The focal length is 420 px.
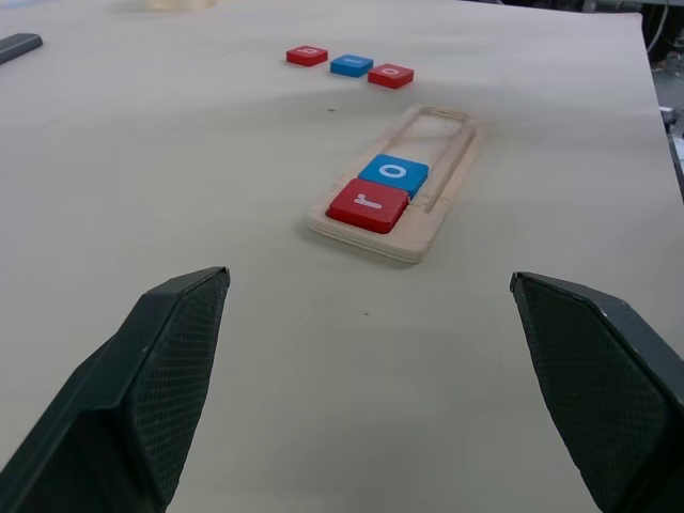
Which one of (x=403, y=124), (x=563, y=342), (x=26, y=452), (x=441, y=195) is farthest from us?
(x=403, y=124)

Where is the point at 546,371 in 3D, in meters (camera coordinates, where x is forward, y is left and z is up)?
(0.088, -0.043, -0.023)

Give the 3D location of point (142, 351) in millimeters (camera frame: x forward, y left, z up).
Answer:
(63, 30, -14)

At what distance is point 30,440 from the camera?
0.177ft

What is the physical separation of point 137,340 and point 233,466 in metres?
0.04

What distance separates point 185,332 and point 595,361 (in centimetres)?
7.1

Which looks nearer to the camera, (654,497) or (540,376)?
(654,497)

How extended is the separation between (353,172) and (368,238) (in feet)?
0.18

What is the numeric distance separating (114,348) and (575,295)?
0.259 feet

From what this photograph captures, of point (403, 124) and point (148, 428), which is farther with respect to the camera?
point (403, 124)

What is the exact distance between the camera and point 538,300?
0.300 feet

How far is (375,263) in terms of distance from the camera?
6.83 inches

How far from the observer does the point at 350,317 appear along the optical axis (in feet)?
0.49

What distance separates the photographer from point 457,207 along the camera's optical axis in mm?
207

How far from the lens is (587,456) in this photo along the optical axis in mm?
73

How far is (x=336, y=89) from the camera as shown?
0.33 meters

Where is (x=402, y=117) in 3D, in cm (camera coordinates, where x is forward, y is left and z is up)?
(28.1, -4.1, 9.5)

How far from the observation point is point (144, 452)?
6.1cm

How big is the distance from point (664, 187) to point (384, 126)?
16.5 centimetres

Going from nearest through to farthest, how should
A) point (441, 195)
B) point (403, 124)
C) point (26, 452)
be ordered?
point (26, 452), point (441, 195), point (403, 124)

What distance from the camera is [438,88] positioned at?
0.34m
